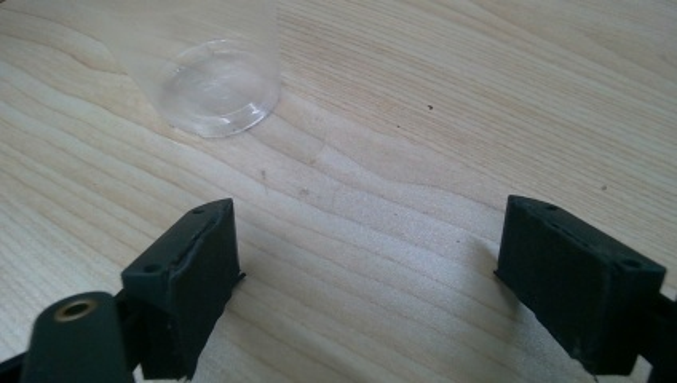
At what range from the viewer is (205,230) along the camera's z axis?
0.069m

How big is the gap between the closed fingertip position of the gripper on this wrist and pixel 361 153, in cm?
2.2

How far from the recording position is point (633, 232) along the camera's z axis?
10.7 cm

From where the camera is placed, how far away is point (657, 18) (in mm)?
158

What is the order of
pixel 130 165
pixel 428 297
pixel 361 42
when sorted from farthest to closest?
pixel 361 42 > pixel 130 165 > pixel 428 297

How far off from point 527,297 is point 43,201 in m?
0.146

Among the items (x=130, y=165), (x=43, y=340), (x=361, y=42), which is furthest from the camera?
(x=361, y=42)

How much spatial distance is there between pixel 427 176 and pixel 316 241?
43 mm

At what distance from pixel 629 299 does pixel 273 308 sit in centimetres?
7.9

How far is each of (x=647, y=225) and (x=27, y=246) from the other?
19.3cm

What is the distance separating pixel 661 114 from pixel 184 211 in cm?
17.6

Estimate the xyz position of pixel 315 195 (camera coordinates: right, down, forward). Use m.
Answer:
(-0.007, 0.001, 0.114)

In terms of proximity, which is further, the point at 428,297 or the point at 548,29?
the point at 548,29

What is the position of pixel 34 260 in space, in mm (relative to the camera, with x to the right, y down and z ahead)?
(-92, 21, 104)

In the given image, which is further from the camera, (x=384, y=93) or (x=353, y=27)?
(x=353, y=27)

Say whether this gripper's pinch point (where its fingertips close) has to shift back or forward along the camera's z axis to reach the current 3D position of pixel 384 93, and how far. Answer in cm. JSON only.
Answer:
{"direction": "forward", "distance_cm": 2.4}

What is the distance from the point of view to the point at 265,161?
121 mm

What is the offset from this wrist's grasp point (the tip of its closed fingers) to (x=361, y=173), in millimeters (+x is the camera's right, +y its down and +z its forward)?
(-1, -13, 6)

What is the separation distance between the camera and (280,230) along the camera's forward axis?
0.108 m

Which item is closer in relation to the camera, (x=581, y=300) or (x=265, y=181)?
(x=581, y=300)

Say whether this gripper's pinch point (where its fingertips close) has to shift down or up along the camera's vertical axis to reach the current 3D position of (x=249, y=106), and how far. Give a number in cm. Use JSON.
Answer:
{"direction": "up", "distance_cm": 3.7}

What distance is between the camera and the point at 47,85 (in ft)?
0.460

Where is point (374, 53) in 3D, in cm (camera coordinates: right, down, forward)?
(1.6, -5.9, 14.7)

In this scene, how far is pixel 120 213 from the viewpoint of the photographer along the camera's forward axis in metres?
0.111

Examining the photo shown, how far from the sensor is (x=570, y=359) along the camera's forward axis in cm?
8.9

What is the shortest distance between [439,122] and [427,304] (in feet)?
0.220

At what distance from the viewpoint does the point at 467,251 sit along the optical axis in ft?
0.342
